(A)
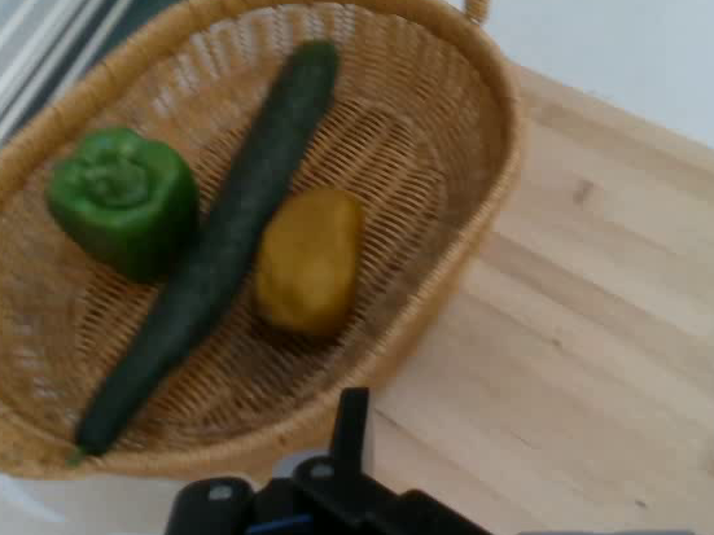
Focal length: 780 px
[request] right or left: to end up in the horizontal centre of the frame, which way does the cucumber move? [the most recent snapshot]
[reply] right
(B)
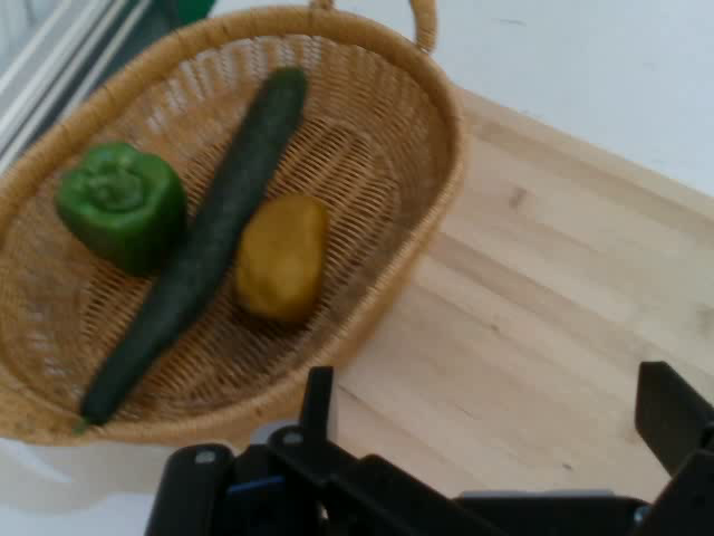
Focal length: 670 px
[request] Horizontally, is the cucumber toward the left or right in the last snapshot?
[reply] left
